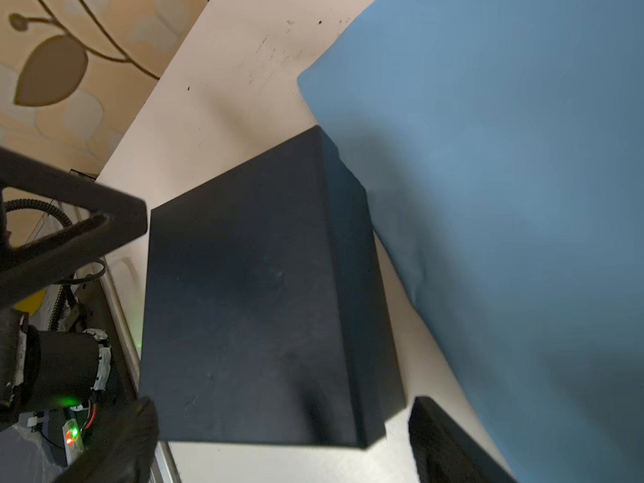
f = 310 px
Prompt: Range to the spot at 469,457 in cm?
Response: It's about 7.3 cm away.

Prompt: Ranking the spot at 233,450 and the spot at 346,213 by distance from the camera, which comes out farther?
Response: I'd go with the spot at 233,450.

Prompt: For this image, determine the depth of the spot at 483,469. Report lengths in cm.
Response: Somewhere near 7.1 cm.

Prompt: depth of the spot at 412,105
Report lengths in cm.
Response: The camera is 21.2 cm from the spot at 412,105.

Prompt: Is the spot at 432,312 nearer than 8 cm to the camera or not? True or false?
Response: False

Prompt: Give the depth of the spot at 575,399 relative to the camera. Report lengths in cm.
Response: Somewhere near 14.7 cm.

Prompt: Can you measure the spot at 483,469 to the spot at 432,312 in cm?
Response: Approximately 11.2 cm.

